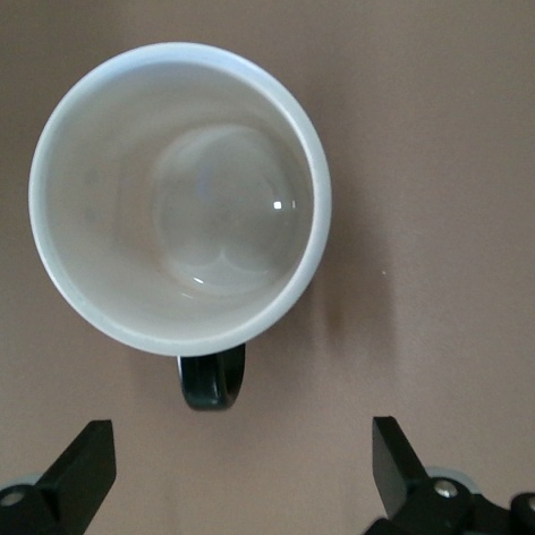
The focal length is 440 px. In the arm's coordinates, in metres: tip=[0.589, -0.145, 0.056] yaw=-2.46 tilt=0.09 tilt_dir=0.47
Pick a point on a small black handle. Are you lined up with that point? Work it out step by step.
Small black handle: pixel (211, 379)
Going straight down, the gripper lands at: (261, 369)
Gap right in the picture ≈ -0.011 m
Gap up in the picture ≈ 0.020 m (measured parallel to the ground, though from here the point appears below the landing spot)
Picture right, in the arm's axes = (cos(yaw), sin(yaw)) = (cos(-2.46), sin(-2.46)) = (-0.777, -0.630)
Picture up, in the arm's axes = (-sin(yaw), cos(yaw)) = (0.630, -0.777)
Move = gap right * picture right + gap up * picture up = -0.011 * (-0.777, -0.630) + 0.020 * (0.630, -0.777) = (0.021, -0.009) m
Target = tip + move = (0.589, -0.145) + (0.021, -0.009) = (0.610, -0.154) m
Length of the move = sqrt(0.021^2 + (-0.009)^2) = 0.023 m
Lined up (within 0.02 m)? 0.023 >= 0.02, so no
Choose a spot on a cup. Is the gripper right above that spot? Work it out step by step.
Cup: pixel (181, 189)
Going straight down, the gripper lands at: (261, 369)
Gap right in the picture ≈ -0.039 m
Gap up in the picture ≈ 0.092 m
Picture right, in the arm's axes = (cos(yaw), sin(yaw)) = (cos(-2.46), sin(-2.46)) = (-0.777, -0.630)
Picture up, in the arm's axes = (-sin(yaw), cos(yaw)) = (0.630, -0.777)
Move = gap right * picture right + gap up * picture up = -0.039 * (-0.777, -0.630) + 0.092 * (0.630, -0.777) = (0.088, -0.047) m
Target = tip + move = (0.589, -0.145) + (0.088, -0.047) = (0.677, -0.192) m
Length of the move = sqrt(0.088^2 + (-0.047)^2) = 0.100 m
Lined up (within 0.02 m)? 0.100 >= 0.02, so no
